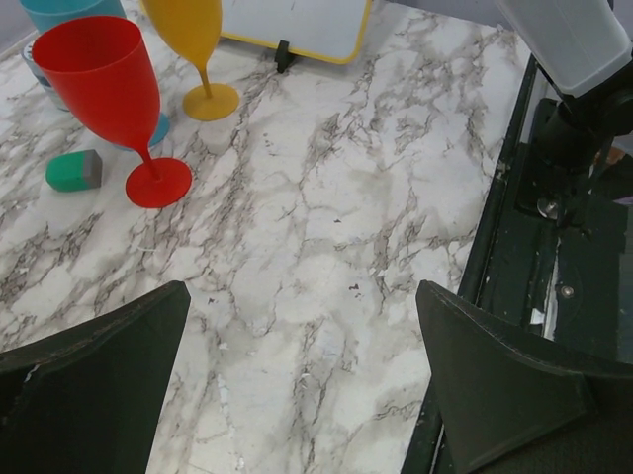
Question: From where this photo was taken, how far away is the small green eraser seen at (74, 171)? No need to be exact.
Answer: Seen from the camera, the small green eraser seen at (74, 171) lies at a depth of 43 centimetres.

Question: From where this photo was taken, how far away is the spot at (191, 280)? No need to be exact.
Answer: Seen from the camera, the spot at (191, 280) lies at a depth of 38 centimetres.

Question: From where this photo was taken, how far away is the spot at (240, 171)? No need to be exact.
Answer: Seen from the camera, the spot at (240, 171) lies at a depth of 46 centimetres.

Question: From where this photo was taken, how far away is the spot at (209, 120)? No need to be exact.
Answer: Seen from the camera, the spot at (209, 120) lies at a depth of 50 centimetres.

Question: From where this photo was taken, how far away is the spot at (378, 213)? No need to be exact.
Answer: Seen from the camera, the spot at (378, 213) lies at a depth of 42 centimetres.

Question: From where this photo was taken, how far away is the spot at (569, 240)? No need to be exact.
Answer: Seen from the camera, the spot at (569, 240) lies at a depth of 40 centimetres.

